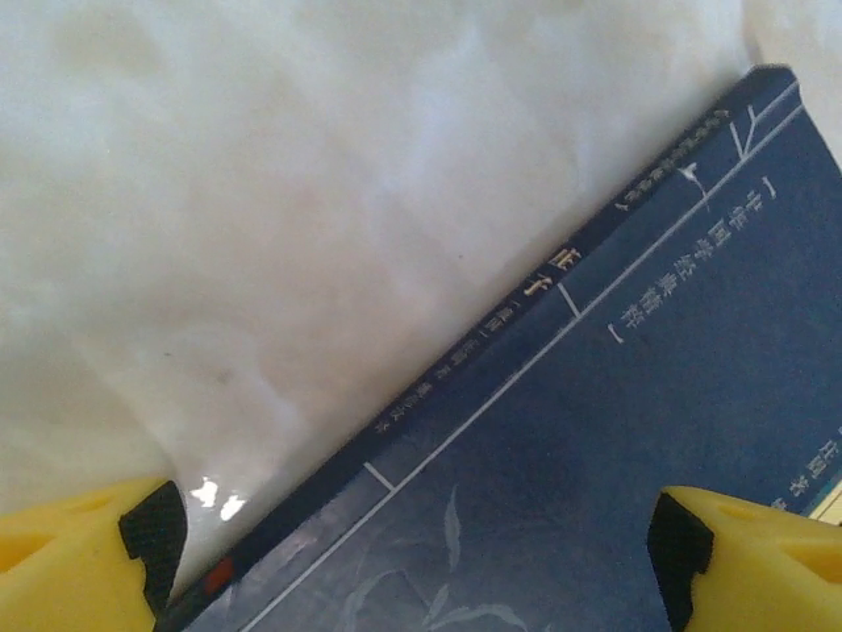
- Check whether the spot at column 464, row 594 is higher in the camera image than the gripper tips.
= no
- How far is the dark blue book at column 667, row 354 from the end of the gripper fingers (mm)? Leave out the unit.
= 63
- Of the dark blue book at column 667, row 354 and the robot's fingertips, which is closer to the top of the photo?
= the dark blue book at column 667, row 354
